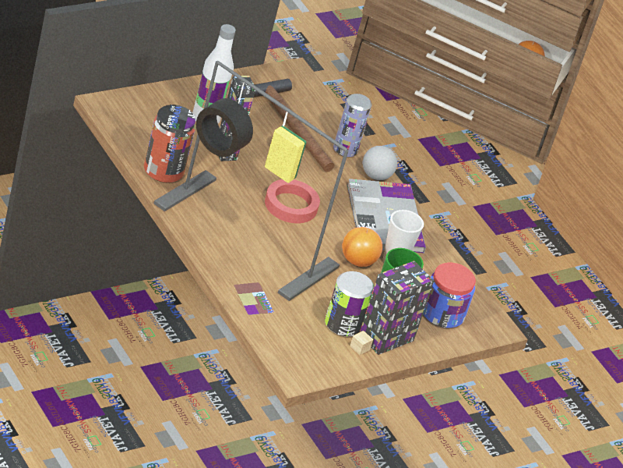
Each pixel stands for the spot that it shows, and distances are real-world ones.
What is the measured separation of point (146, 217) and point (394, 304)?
1222 mm

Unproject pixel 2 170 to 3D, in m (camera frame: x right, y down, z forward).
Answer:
(-0.747, -0.153, 6.349)

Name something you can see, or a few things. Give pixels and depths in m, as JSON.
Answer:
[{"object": "can", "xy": [353, 124], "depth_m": 5.426}, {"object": "box", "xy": [396, 306], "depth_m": 4.968}]

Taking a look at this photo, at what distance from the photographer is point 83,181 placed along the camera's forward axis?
19.201ft

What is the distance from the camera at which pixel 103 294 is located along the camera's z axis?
6121 mm

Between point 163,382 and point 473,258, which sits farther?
point 473,258

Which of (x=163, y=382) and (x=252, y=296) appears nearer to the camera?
(x=252, y=296)

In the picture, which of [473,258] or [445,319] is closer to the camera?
[445,319]

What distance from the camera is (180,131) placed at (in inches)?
205.00

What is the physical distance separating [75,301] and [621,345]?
4.416 feet

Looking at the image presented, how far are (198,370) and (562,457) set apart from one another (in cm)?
86.3

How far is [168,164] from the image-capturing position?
5.255 m

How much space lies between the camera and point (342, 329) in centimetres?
504.5

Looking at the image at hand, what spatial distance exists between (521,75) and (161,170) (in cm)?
163.0

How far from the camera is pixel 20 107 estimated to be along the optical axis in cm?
623.5

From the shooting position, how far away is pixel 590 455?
607.3 cm

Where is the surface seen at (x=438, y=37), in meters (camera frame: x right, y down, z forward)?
(0.320, -0.498, 6.645)

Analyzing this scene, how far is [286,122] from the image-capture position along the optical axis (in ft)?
18.094
